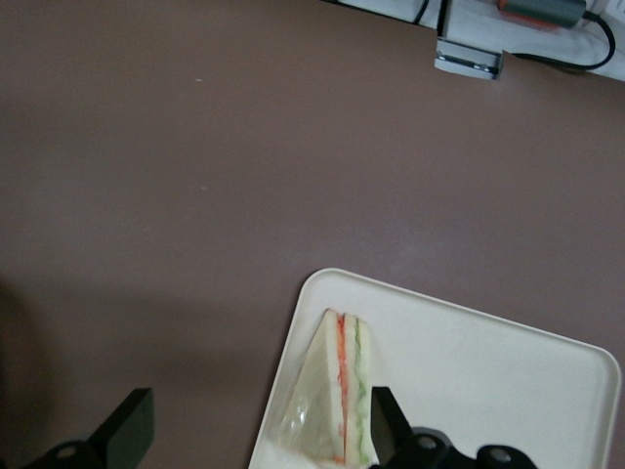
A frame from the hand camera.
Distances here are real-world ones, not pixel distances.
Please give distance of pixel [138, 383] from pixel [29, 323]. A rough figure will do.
about 12 centimetres
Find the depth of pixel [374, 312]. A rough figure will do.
about 41 centimetres
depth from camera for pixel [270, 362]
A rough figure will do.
about 39 centimetres
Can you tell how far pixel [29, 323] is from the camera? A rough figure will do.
about 37 centimetres
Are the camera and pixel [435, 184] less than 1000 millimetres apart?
yes
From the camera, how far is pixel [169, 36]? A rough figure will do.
about 41 centimetres
